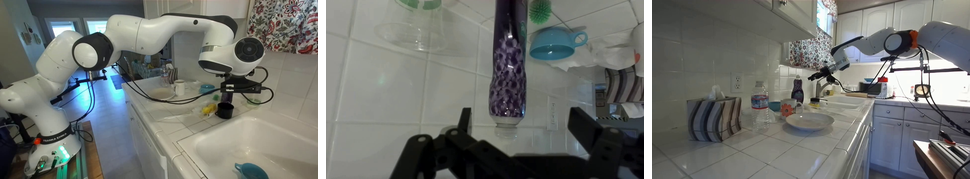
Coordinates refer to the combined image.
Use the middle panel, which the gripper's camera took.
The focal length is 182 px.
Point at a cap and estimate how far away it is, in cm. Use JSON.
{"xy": [506, 133], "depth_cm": 22.6}
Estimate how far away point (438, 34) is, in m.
0.333
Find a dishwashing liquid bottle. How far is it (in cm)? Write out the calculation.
Position in the image: (508, 79)
Endpoints: (492, 62), (524, 64)
Size in the image = sqrt((524 - 492)^2 + (64 - 62)^2) = 32 px
Physical size ≈ 3.9 cm
Distance = focal length * physical size / size in the image = 182 * 3.9 / 32 = 22.2 cm
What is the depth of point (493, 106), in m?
0.222
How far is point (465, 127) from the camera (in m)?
0.125
